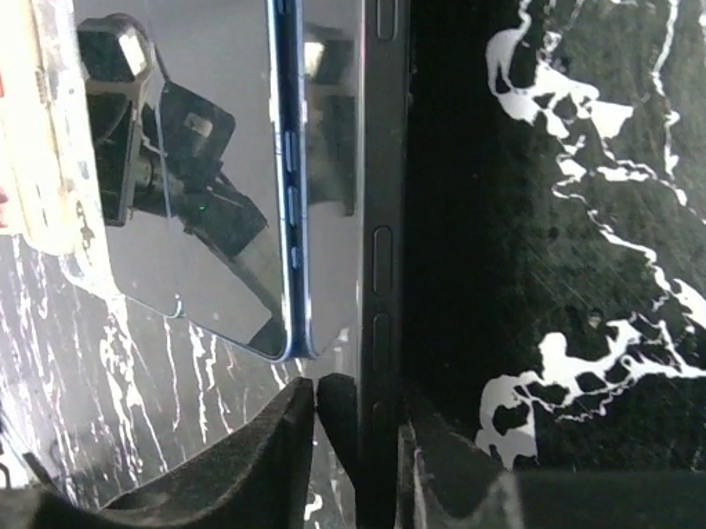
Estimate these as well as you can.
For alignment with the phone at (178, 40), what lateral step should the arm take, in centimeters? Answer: left: 5 cm
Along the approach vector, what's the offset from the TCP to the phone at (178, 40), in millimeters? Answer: 101 mm
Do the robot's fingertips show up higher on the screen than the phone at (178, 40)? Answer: no
